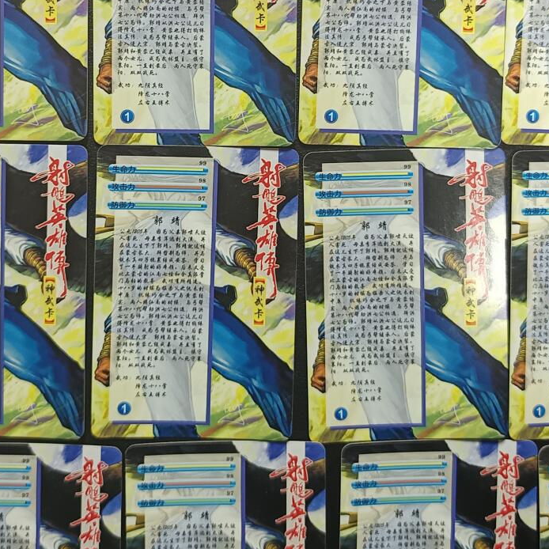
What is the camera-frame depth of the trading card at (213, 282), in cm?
29.5
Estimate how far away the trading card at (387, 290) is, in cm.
29.4
